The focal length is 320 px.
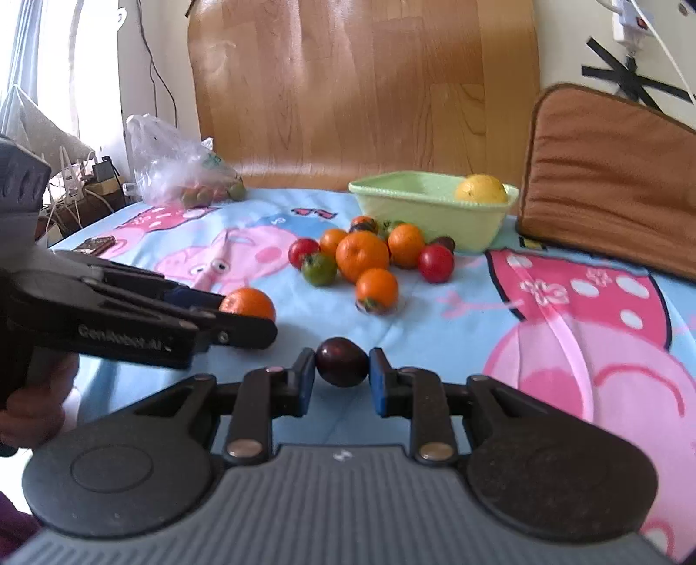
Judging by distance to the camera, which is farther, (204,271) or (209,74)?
(209,74)

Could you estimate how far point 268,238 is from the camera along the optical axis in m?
0.356

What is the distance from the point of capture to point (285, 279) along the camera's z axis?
273mm

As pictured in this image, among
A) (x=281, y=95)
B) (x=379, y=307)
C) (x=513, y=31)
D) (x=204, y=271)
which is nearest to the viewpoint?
(x=379, y=307)

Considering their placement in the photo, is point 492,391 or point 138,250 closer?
point 492,391

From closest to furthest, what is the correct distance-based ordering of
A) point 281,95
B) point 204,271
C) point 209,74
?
1. point 204,271
2. point 281,95
3. point 209,74

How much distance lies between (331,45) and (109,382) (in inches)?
23.18

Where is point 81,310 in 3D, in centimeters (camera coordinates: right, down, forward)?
(-9.1, 1.1, 8.8)

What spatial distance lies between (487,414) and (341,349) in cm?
7.9

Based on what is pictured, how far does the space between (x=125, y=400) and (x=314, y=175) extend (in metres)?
0.548

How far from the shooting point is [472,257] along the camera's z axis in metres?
0.285

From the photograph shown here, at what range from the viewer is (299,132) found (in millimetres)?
602

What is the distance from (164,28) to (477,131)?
34.21 inches

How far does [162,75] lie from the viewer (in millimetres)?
671

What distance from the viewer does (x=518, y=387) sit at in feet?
0.483

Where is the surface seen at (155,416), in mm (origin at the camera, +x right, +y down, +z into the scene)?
(-47, 35, 68)

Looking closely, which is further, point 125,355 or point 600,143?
point 600,143

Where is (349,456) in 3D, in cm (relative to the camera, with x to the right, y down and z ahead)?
(0.2, 3.3, 5.4)

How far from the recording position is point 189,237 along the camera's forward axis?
0.384 m

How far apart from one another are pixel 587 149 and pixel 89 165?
114.0 cm

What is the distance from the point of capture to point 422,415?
0.232ft

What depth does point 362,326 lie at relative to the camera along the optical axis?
0.208 m

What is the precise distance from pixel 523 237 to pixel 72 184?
40.75 inches
